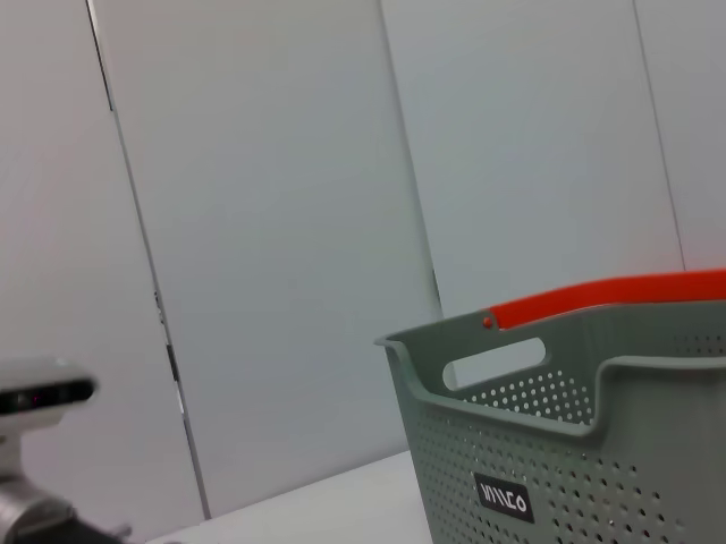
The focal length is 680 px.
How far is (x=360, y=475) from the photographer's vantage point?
84.8cm

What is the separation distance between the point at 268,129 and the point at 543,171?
0.353 meters

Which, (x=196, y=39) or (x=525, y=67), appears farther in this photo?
(x=196, y=39)

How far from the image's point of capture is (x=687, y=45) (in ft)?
1.796

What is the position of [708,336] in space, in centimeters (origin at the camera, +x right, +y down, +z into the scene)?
(27.3, 5.0, 56.0)

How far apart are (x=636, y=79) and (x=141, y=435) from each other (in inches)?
25.19

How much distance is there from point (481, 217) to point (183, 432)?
1.436 ft

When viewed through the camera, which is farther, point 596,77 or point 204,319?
point 204,319

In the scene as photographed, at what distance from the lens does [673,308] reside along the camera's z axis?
587 millimetres

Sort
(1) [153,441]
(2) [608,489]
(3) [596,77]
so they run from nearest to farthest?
(2) [608,489] < (3) [596,77] < (1) [153,441]

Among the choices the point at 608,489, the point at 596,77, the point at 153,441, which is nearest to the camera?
the point at 608,489

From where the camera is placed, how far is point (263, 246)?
862 millimetres

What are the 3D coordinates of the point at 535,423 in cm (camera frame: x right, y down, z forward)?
(8.8, 7.9, 36.5)

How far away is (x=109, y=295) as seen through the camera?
0.791m

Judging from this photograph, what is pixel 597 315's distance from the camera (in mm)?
644

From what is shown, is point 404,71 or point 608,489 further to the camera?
point 404,71

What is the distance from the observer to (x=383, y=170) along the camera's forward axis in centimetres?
92.9

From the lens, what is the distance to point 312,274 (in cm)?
88.5

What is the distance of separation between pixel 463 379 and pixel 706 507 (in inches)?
26.24

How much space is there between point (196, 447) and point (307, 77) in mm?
483

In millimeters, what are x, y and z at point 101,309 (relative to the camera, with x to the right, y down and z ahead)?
(-305, 41, 787)

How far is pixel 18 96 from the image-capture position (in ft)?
2.511

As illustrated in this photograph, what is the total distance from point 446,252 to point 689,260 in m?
0.364
